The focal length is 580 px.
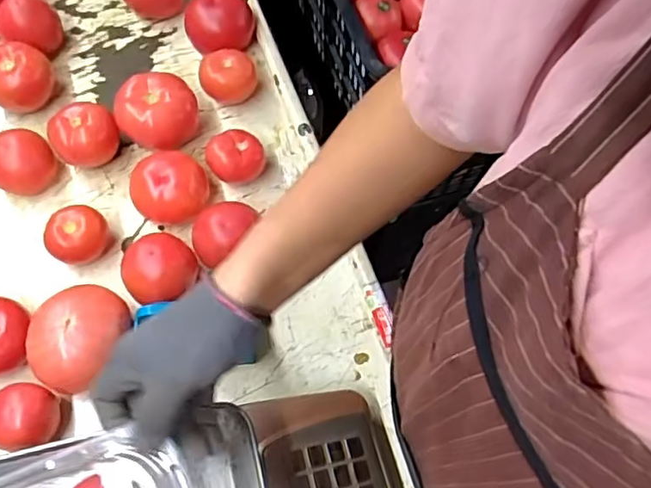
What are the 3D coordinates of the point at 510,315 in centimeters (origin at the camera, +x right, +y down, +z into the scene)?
(7.5, 2.9, 23.7)

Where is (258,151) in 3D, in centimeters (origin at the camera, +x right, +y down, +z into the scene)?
(-7.2, -9.9, 62.6)

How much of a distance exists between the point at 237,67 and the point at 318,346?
1.080 feet

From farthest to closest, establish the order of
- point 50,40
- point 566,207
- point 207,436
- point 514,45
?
1. point 50,40
2. point 207,436
3. point 514,45
4. point 566,207

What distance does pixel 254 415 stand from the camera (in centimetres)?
48.4

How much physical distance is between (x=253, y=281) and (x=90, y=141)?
14.09 inches

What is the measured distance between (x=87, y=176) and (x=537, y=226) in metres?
0.545

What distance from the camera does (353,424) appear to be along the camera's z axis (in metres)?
0.508

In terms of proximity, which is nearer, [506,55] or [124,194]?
[506,55]

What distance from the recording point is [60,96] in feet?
2.286

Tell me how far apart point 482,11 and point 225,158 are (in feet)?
1.243

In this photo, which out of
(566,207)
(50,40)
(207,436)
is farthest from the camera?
(50,40)

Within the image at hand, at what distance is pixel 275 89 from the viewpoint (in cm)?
68.9

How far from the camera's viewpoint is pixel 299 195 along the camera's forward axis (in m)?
0.376

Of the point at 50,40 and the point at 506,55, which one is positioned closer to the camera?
the point at 506,55

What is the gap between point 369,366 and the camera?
1.897ft

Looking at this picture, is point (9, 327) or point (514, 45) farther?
point (9, 327)

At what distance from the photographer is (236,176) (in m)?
0.624

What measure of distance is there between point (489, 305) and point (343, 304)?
361mm

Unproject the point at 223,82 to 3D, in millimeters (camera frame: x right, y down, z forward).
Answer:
(-116, -183, 661)

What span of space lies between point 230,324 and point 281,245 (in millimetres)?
58

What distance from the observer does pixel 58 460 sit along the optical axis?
36.5 centimetres

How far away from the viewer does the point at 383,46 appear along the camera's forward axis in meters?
0.733
